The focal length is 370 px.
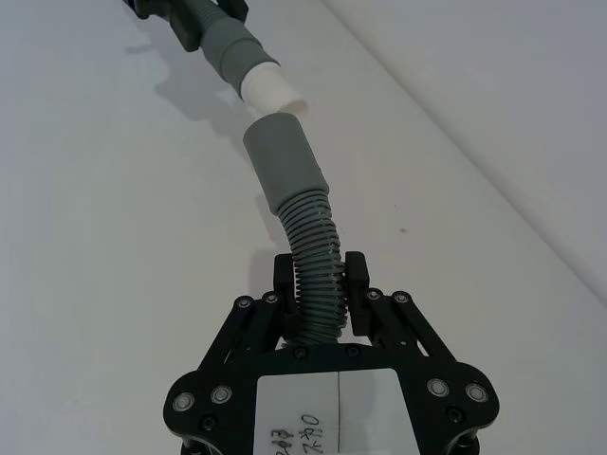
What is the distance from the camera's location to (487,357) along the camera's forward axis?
0.816 feet

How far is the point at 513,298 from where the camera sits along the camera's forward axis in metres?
0.28

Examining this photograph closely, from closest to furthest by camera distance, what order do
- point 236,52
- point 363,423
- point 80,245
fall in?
point 363,423 < point 236,52 < point 80,245

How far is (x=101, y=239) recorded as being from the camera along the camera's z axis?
9.29 inches

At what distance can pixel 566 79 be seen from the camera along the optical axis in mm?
293

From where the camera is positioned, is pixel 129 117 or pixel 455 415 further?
pixel 129 117

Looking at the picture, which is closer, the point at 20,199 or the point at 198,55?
the point at 20,199

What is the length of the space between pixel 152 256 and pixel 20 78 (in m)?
0.20

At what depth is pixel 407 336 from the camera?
13.1 cm

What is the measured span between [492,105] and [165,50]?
1.036 ft

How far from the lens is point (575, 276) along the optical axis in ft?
1.04

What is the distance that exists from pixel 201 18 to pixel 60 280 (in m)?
0.17

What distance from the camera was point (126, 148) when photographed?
11.01 inches

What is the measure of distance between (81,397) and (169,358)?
0.146ft

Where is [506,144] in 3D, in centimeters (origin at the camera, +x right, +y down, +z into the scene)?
(19.2, -7.9, 35.2)

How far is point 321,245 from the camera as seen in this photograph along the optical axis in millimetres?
156

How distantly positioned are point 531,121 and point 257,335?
1.044ft

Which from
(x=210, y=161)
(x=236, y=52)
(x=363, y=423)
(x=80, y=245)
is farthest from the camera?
(x=210, y=161)

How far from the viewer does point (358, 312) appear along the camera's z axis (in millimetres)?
150

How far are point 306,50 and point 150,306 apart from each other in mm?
332

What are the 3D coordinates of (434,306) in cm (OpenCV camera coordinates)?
(9.1, 5.6, 26.2)

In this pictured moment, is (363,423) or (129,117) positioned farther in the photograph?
(129,117)

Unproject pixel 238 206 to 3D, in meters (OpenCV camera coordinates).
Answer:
(-0.049, -0.016, 0.274)
